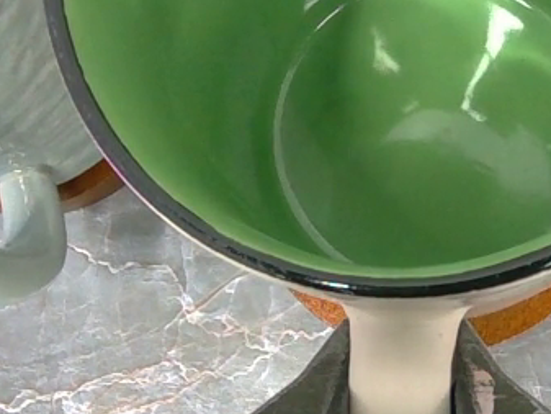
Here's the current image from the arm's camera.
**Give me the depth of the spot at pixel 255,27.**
Close to 6.2 inches.

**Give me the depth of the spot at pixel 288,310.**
Close to 8.6 inches.

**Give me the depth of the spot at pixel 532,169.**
Close to 6.0 inches.

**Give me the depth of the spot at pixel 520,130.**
Close to 6.1 inches.

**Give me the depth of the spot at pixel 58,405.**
Close to 9.3 inches.

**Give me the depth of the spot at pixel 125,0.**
Close to 4.9 inches.

